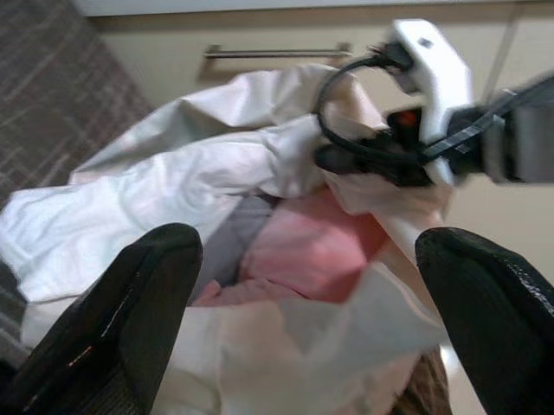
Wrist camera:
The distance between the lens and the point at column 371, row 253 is 34 cm.
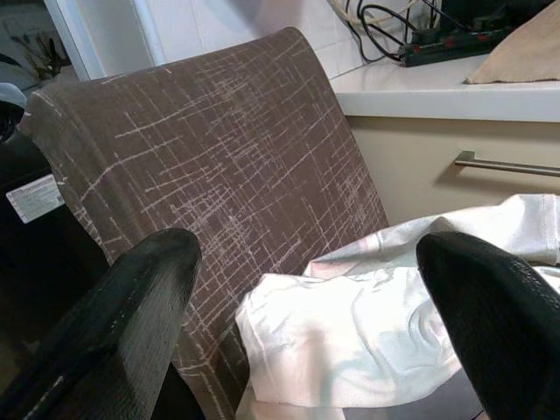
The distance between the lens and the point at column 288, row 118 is 44 cm.
